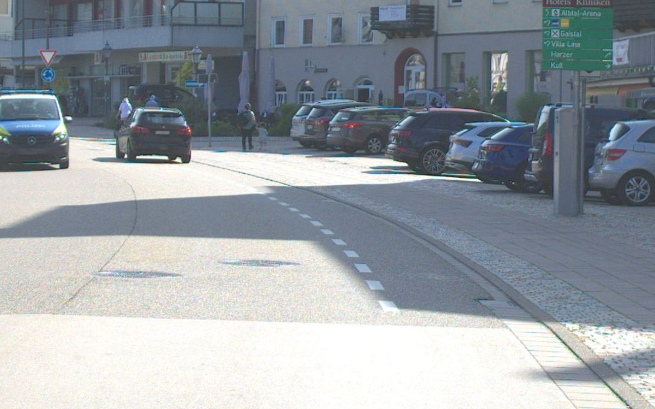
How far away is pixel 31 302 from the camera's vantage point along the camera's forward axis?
16688 millimetres

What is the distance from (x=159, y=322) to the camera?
605 inches

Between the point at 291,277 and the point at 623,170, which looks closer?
the point at 291,277

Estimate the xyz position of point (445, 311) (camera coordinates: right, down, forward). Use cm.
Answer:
(97, 87, 1699)

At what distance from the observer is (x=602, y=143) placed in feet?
108

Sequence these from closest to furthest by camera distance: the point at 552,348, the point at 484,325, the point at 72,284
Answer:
the point at 552,348, the point at 484,325, the point at 72,284

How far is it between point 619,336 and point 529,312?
6.40ft

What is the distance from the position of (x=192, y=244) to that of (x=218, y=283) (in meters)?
5.09

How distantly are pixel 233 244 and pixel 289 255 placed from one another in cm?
175

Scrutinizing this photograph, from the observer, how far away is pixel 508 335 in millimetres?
15242

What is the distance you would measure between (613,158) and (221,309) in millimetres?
21747

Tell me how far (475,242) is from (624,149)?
1133cm

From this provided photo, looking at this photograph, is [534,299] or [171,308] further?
[534,299]

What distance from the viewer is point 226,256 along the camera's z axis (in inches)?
864

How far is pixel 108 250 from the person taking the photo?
22.5m

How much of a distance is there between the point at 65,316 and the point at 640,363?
14.8ft

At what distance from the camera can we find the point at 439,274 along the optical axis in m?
20.8

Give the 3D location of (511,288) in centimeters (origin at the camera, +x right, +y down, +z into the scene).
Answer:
(175, 79, 1969)

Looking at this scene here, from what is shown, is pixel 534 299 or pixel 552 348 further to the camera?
pixel 534 299

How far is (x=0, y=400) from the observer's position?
36.8ft

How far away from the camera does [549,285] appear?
65.2 ft

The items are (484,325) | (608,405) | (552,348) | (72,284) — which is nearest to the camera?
(608,405)

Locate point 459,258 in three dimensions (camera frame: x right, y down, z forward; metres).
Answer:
(1.47, 0.60, 23.01)
